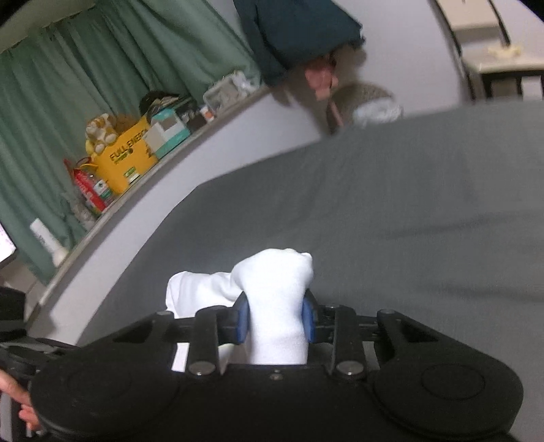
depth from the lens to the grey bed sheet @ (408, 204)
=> about 23.0 cm
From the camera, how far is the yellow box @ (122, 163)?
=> about 94.6 cm
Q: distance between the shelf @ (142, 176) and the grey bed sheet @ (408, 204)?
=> about 71.1 cm
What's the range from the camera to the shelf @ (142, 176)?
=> about 67.1 cm
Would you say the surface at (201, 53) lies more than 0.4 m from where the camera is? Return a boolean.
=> true
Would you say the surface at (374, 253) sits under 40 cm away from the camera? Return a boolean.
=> true
